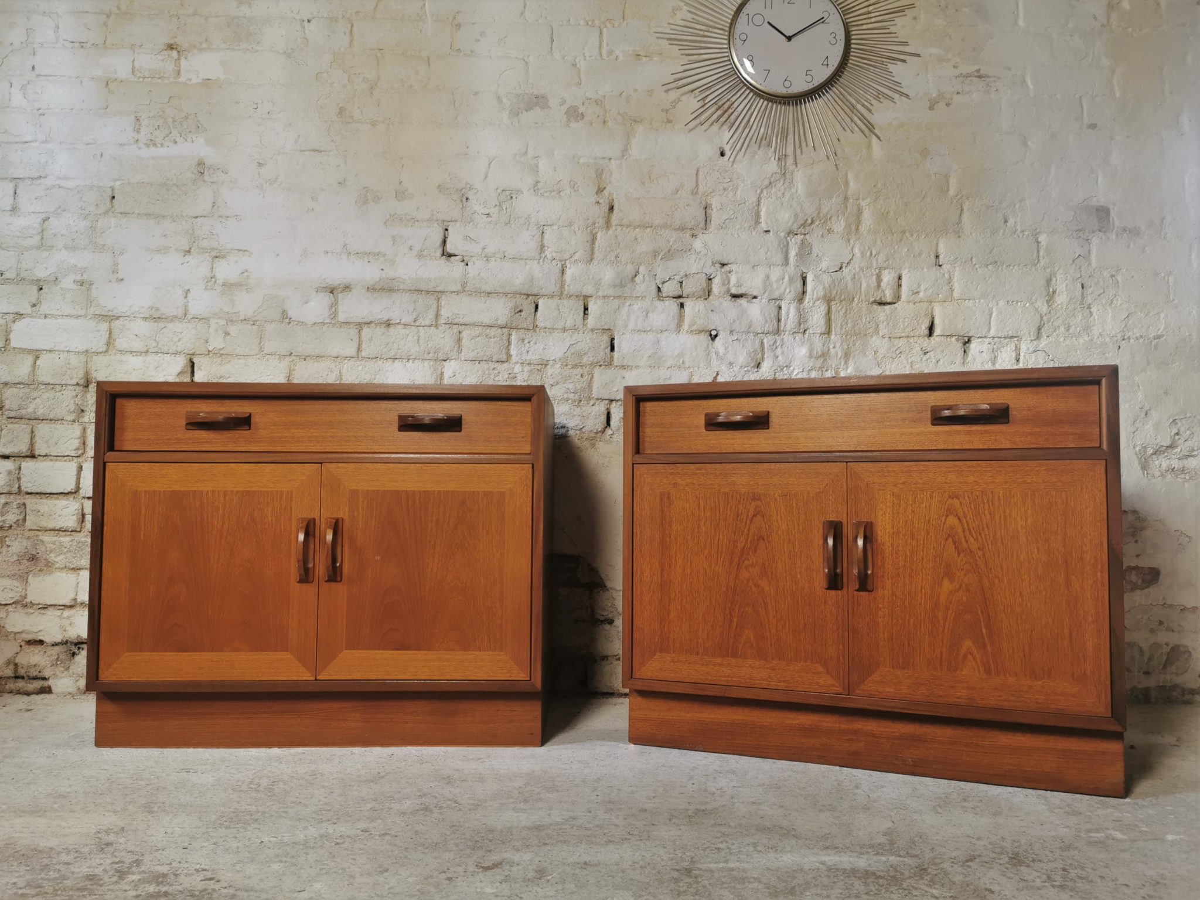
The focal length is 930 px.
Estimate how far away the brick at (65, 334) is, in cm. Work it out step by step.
Endpoints: (10, 334), (108, 335)
Physical span ≈ 23.2 cm
Apparent span = √((108 - 10)² + (335 - 334)²) = 98 px
Distance = focal length · physical span / apparent span = 930 · 23.2 / 98 = 220.2 cm
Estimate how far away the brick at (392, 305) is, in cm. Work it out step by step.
Endpoints: (337, 305), (436, 309)
Physical span ≈ 24.2 cm
Apparent span = √((436 - 337)² + (309 - 305)²) = 99 px
Distance = focal length · physical span / apparent span = 930 · 24.2 / 99 = 227.3 cm
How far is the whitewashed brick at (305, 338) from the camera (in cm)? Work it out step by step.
Endpoints: (265, 338), (358, 342)
Physical span ≈ 22.7 cm
Apparent span = √((358 - 265)² + (342 - 338)²) = 93 px
Distance = focal length · physical span / apparent span = 930 · 22.7 / 93 = 227.0 cm
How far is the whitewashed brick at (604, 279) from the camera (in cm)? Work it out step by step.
Endpoints: (564, 280), (654, 282)
Physical span ≈ 21.7 cm
Apparent span = √((654 - 564)² + (282 - 280)²) = 90 px
Distance = focal length · physical span / apparent span = 930 · 21.7 / 90 = 224.2 cm
